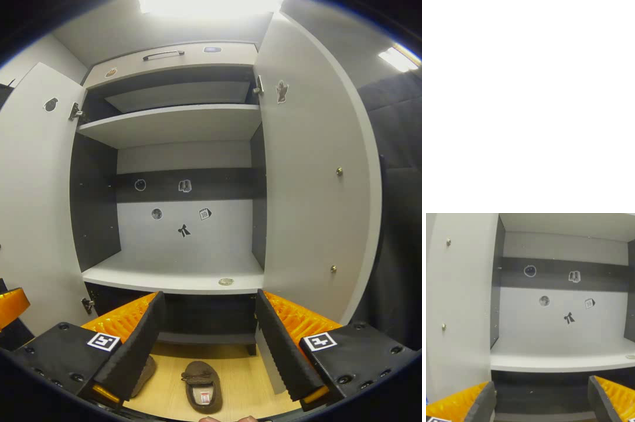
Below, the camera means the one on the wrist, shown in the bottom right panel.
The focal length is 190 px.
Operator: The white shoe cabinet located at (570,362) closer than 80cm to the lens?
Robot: Yes.
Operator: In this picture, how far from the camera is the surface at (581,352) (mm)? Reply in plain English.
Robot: The camera is separated from the surface at (581,352) by 522mm.
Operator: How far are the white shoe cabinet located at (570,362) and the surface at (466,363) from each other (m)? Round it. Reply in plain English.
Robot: The estimated distance from the surface at (466,363) to the white shoe cabinet located at (570,362) is 0.28m.
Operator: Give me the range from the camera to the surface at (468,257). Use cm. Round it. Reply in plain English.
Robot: The surface at (468,257) appears at a camera distance of 23cm.
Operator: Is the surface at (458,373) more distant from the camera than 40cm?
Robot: No.
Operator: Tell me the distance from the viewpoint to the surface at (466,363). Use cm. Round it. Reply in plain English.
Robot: The camera is separated from the surface at (466,363) by 25cm.
